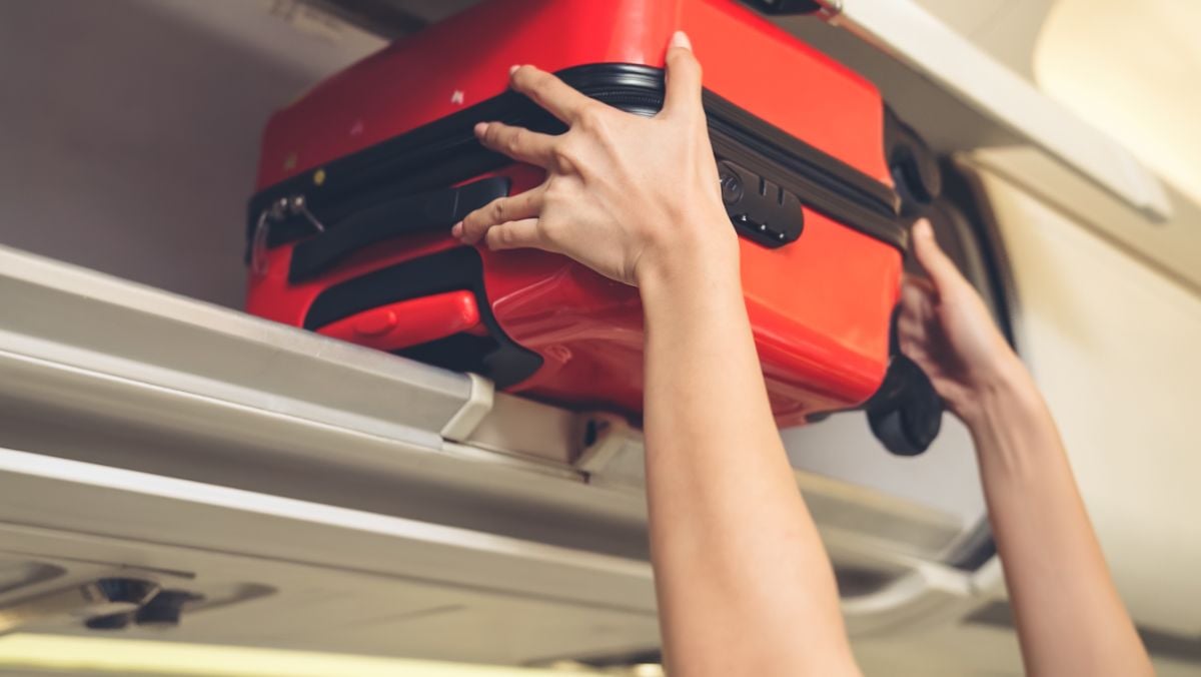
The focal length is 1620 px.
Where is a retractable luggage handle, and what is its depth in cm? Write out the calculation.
Pixel: (425, 311)
Edge pixels: (324, 289), (540, 358)
Span in pixels = sqrt((540 - 324)^2 + (358 - 289)^2) = 227 px
True span: about 13.7 cm
Distance from the camera = focal length * true span / span in pixels = 1620 * 13.7 / 227 = 97.8 cm
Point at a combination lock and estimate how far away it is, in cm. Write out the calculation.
Pixel: (759, 205)
Edge pixels: (717, 168), (795, 238)
Span in pixels = sqrt((795 - 717)^2 + (238 - 168)^2) = 105 px
True span: about 6.3 cm
Distance from the camera = focal length * true span / span in pixels = 1620 * 6.3 / 105 = 97.2 cm
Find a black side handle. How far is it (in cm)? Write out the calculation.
Pixel: (391, 222)
Edge pixels: (288, 270), (506, 179)
Span in pixels = sqrt((506 - 288)^2 + (270 - 179)^2) = 236 px
True span: about 14.5 cm
Distance from the camera = focal length * true span / span in pixels = 1620 * 14.5 / 236 = 99.5 cm
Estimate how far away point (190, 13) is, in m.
1.217
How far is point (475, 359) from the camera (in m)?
1.004
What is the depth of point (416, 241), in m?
0.993
